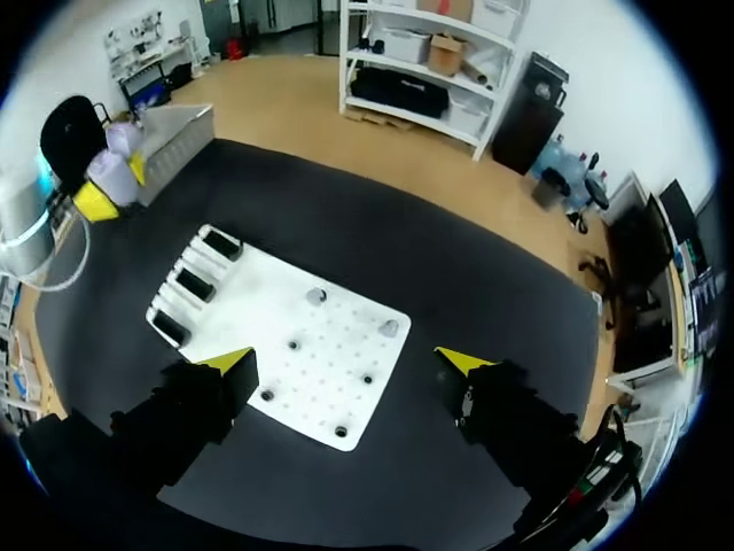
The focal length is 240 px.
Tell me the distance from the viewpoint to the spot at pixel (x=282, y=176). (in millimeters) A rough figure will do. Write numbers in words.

three hundred fifty-one millimetres

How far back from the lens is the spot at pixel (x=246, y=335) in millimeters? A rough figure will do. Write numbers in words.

two hundred thirty-six millimetres

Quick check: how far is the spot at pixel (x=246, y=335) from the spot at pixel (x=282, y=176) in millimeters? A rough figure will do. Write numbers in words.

two hundred forty-five millimetres

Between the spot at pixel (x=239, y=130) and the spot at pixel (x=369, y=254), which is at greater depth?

the spot at pixel (x=239, y=130)

